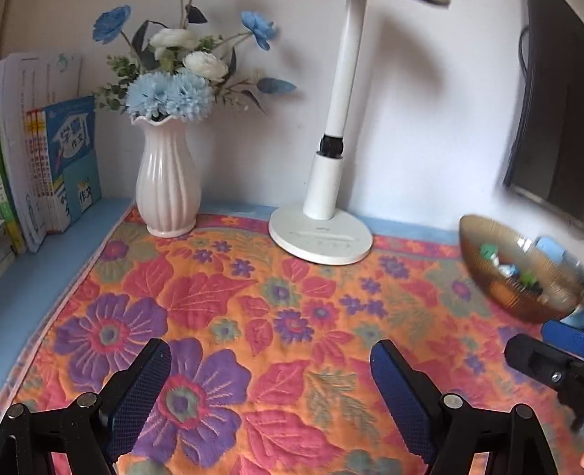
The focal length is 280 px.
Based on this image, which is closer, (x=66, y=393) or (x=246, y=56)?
(x=66, y=393)

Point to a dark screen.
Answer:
(574,119)

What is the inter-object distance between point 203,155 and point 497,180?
2.053 feet

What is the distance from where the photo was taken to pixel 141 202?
32.9 centimetres

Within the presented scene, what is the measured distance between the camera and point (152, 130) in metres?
0.285

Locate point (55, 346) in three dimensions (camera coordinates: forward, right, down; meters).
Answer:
(0.171, -0.210, 0.092)

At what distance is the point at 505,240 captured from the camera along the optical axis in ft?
1.471

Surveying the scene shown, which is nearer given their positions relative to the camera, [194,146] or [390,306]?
[390,306]

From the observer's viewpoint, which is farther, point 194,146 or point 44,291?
point 194,146

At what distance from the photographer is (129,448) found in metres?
0.055

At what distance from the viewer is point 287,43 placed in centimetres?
37.1

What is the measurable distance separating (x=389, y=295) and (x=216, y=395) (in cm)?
23.2

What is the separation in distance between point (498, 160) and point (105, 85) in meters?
0.794

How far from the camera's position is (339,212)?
0.471 m

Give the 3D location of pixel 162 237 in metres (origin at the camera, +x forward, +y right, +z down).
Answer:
(0.360, -0.178, -0.003)

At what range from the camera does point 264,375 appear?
8.24 inches

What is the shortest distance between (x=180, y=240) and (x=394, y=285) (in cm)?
28.9

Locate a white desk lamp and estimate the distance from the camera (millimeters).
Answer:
(321,238), 389 millimeters

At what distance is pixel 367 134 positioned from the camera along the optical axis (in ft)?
1.518
